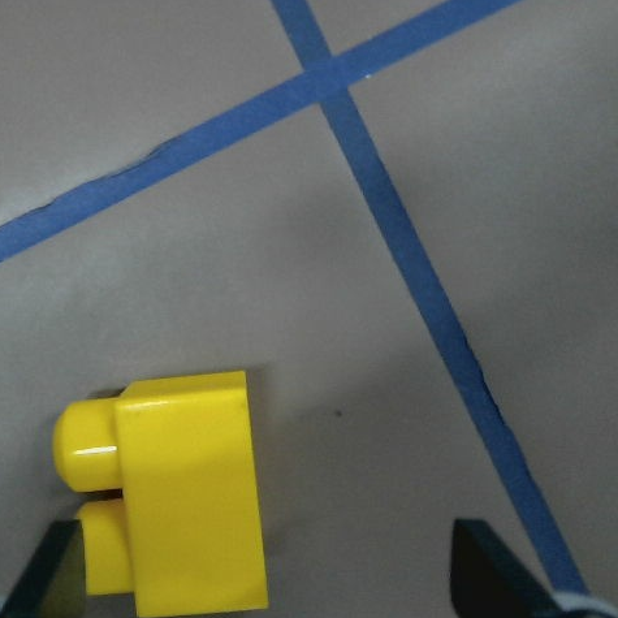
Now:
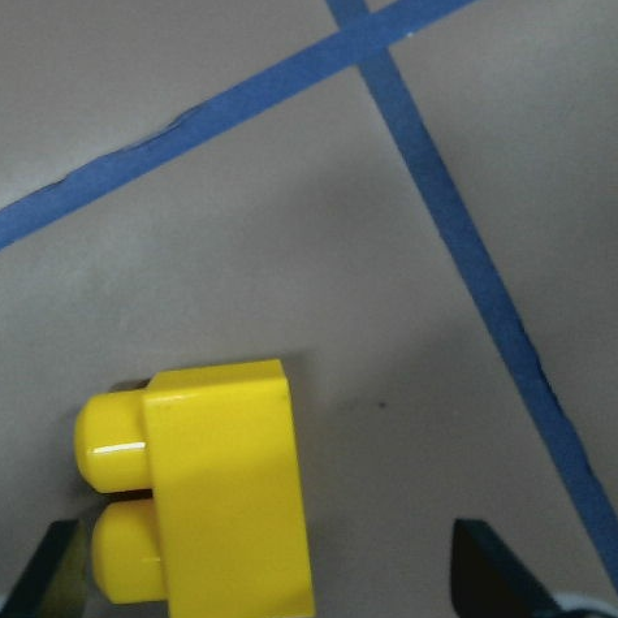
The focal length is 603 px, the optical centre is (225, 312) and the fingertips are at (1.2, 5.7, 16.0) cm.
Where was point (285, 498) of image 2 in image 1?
[243, 498]
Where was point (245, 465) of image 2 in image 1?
[206, 466]
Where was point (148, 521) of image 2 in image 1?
[119, 518]
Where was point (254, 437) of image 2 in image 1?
[215, 441]
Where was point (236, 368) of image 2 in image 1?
[203, 379]
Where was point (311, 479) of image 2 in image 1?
[271, 482]
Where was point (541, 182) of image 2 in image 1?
[486, 211]
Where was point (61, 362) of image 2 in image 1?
[44, 371]
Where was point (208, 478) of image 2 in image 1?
[173, 478]
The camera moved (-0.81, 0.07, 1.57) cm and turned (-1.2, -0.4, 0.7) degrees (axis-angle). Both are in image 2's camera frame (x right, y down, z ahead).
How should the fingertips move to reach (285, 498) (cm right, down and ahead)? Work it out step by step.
In image 1: (243, 498)
Lens distortion: small
Corrected for the turn = (243, 498) rotated by (1.2, 0.4, -0.7) degrees = (249, 484)
Parallax in x = 249 - 285 = -36 px
Pixels from centre = 249 - 225 = 24 px
Depth = (focal length * move right - pixels from centre * move ahead) / parallax = (603 * (-0.81) - 24 * 1.57) / (-36) = (-488.43 - 37.68) / (-36) = -526.11 / (-36) = 14.6 cm
Right of the camera = (x - centre x) * depth / focal length = (285 - 225) * 14.6 / 603 = 1.5 cm
Down from the camera = (y - centre y) * depth / focal length = (498 - 312) * 14.6 / 603 = 4.5 cm
Offset = (right, down, depth) - fingertips = (1.5, 4.5, 14.6) - (1.2, 5.7, 16.0) = (0.3, -1.2, -1.4) cm
Between the fingers? maybe
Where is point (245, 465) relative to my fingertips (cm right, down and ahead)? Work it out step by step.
In image 1: (206, 466)
Lens distortion: small
Corrected for the turn = (206, 466) rotated by (1.2, 0.4, -0.7) degrees = (212, 453)
Parallax in x = 212 - 245 = -33 px
Pixels from centre = 212 - 225 = -13 px
Depth = (focal length * move right - pixels from centre * move ahead) / parallax = (603 * (-0.81) - (-13) * 1.57) / (-33) = (-488.43 - (-20.41)) / (-33) = -468.02 / (-33) = 14.2 cm
Right of the camera = (x - centre x) * depth / focal length = (245 - 225) * 14.2 / 603 = 0.5 cm
Down from the camera = (y - centre y) * depth / focal length = (465 - 312) * 14.2 / 603 = 3.6 cm
Offset = (right, down, depth) - fingertips = (0.5, 3.6, 14.2) - (1.2, 5.7, 16.0) = (-0.7, -2.1, -1.8) cm
Between the fingers? no
